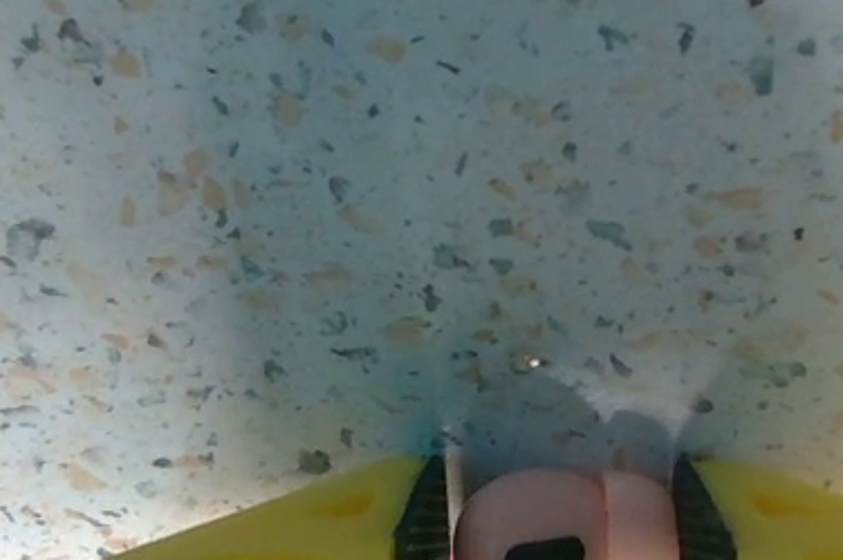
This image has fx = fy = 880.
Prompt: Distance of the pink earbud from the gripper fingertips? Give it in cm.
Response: 1.0 cm

